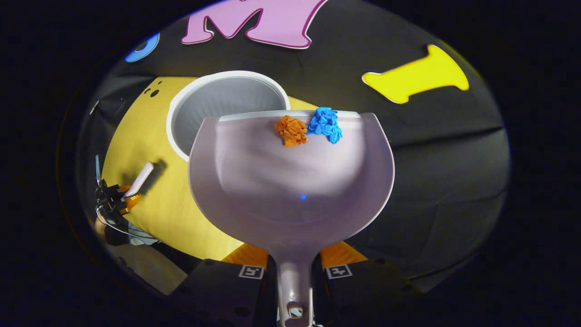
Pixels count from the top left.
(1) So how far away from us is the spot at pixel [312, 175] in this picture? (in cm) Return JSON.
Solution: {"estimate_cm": 16.0}
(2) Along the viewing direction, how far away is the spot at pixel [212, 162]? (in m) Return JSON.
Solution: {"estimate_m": 0.154}
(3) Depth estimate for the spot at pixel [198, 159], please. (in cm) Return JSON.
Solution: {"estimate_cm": 13.4}
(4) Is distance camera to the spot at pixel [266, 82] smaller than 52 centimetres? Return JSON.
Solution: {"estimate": true}
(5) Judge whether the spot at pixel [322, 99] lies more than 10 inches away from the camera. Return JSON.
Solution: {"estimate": true}
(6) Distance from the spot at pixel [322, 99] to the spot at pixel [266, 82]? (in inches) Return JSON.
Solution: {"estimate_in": 10.3}
